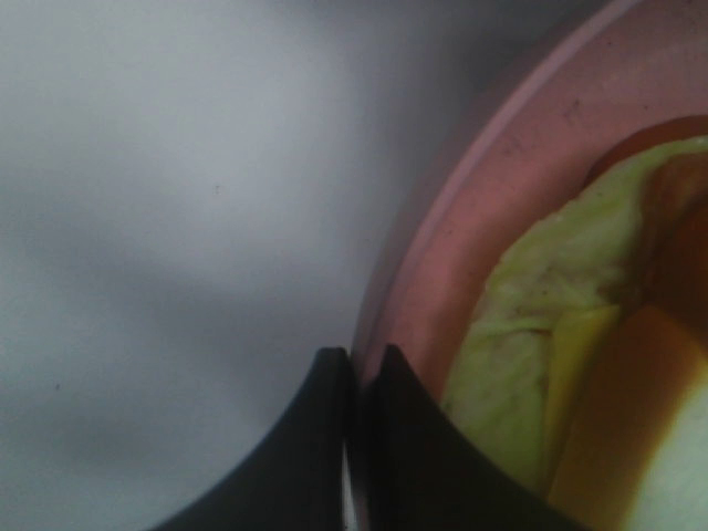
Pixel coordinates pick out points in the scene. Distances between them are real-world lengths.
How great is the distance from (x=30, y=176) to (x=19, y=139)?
1.1 centimetres

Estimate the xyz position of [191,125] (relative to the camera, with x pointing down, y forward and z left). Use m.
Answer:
(-0.040, 0.186, 0.054)

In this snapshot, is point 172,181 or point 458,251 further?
point 172,181

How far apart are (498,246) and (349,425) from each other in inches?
2.04

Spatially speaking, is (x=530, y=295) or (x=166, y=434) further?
(x=166, y=434)

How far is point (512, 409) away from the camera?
0.130 metres

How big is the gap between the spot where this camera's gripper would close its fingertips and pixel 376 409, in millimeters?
27

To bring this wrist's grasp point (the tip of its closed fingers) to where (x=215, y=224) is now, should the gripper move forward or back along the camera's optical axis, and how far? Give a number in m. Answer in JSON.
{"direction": "forward", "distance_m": 0.079}

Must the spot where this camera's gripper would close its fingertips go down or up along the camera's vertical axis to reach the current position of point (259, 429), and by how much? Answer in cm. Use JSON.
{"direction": "down", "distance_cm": 4.8}

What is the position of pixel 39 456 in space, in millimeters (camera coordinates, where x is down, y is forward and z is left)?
(78, 204, 115)

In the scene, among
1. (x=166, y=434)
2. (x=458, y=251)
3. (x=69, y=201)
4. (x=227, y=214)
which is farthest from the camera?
(x=166, y=434)

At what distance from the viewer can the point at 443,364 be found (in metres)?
0.129

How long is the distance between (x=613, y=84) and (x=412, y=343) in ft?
0.230

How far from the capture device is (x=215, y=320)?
0.211 metres

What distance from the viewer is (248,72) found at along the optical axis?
0.616ft

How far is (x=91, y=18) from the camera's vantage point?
166mm

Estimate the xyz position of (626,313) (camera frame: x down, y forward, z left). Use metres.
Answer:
(0.016, 0.128, -0.063)

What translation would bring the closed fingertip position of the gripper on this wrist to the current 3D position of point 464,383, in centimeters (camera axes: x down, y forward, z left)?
(0.1, 0.9, -2.6)

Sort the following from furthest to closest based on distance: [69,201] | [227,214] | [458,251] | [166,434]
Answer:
1. [166,434]
2. [227,214]
3. [69,201]
4. [458,251]

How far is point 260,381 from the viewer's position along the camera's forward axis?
228 mm

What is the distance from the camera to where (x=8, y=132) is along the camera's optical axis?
0.550 feet

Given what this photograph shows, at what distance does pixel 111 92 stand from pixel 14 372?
10.1 centimetres

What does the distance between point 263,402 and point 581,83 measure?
175 millimetres

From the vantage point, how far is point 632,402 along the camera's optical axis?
119 millimetres

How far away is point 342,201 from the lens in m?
0.215

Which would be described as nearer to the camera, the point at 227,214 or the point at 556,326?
the point at 556,326
